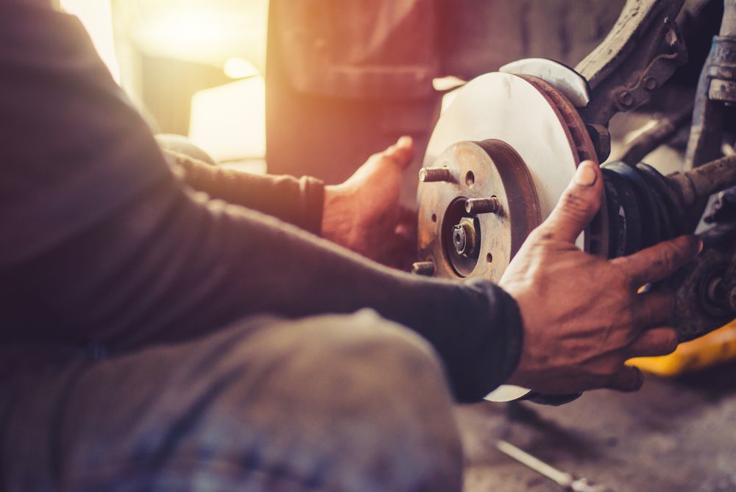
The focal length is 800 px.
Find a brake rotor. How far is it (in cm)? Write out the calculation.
Pixel: (499, 178)
Opposite edges: (488, 397), (530, 76)
Size in the image = sqrt((530 - 488)^2 + (397 - 76)^2) = 324 px
True size ≈ 27.0 cm
Distance from the camera = focal length * true size / size in the image = 800 * 27.0 / 324 = 66.7 cm
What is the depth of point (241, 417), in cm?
42.2
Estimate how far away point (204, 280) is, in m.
0.468
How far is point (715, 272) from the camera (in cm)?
66.2
